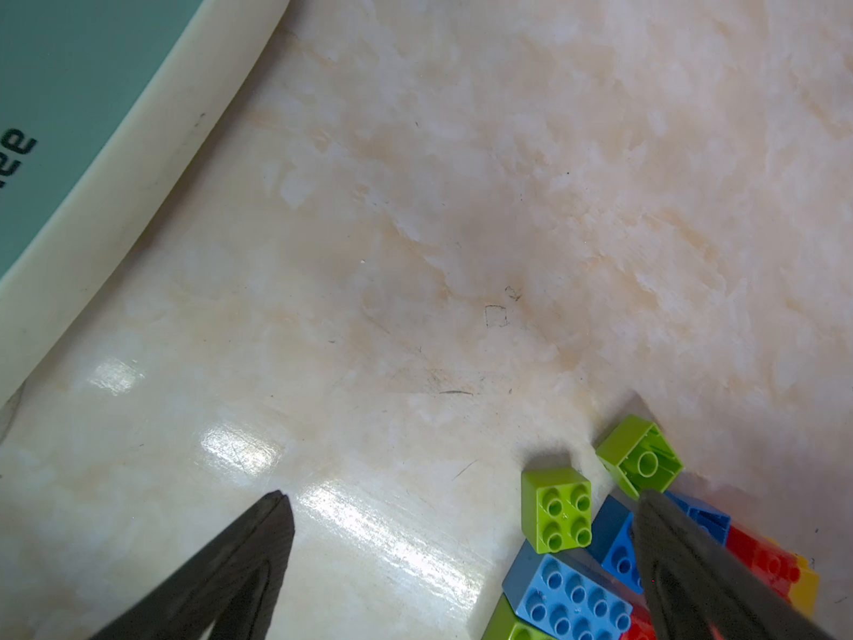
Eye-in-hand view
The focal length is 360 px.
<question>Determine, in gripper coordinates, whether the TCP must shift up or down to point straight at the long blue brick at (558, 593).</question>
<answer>Down.</answer>
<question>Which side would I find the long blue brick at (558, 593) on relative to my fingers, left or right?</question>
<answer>Right.</answer>
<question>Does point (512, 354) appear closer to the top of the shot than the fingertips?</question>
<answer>Yes.</answer>
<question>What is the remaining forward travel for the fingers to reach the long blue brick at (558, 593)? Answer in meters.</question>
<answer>0.041 m.</answer>
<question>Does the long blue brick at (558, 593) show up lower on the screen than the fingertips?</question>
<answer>Yes.</answer>
